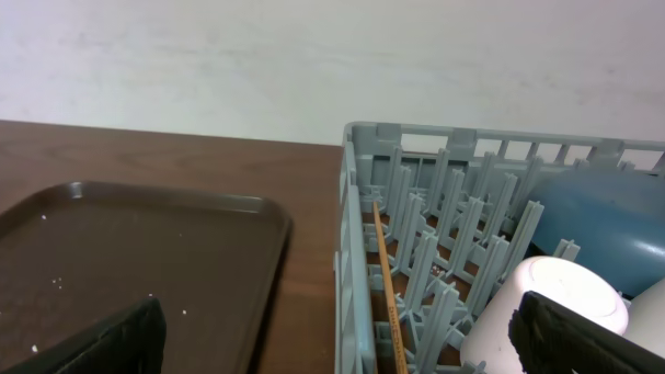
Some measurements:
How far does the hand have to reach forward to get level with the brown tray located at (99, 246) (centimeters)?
23.1 centimeters.
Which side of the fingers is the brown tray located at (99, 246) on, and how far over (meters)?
Left: 0.239 meters.
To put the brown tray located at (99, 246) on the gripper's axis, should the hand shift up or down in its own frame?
Down.
